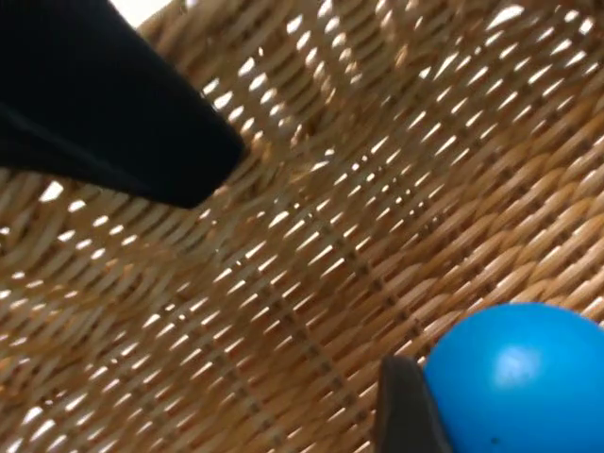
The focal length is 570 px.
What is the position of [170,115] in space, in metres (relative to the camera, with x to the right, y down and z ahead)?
(-0.027, -0.026, 0.118)

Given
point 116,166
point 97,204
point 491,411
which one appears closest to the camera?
point 491,411

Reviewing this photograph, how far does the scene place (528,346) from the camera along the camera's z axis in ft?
0.328

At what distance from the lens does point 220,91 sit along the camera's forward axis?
0.451 ft

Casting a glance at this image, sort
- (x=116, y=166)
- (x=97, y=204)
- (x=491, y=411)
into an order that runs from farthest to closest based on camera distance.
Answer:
(x=97, y=204)
(x=116, y=166)
(x=491, y=411)

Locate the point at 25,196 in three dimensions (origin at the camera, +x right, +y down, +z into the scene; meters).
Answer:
(-0.064, -0.011, 0.134)

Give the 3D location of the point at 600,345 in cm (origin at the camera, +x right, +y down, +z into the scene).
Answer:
(5.2, 1.8, 10.1)

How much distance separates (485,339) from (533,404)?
13 millimetres

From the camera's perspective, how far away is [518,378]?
3.84 inches

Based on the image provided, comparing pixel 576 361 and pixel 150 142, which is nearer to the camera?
pixel 576 361

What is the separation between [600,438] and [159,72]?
0.334 ft

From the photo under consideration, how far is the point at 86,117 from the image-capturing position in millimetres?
110

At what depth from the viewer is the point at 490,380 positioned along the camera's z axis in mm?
99

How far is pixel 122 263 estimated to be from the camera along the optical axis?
0.532 feet

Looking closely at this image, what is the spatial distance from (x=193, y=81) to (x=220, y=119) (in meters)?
0.012

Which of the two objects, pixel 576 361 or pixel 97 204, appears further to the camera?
pixel 97 204

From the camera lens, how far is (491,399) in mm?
98

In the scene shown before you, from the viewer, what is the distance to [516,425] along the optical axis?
0.314ft

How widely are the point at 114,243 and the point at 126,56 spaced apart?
0.063 m

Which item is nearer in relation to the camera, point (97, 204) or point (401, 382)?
point (401, 382)

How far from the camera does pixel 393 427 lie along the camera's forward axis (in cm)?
8.8
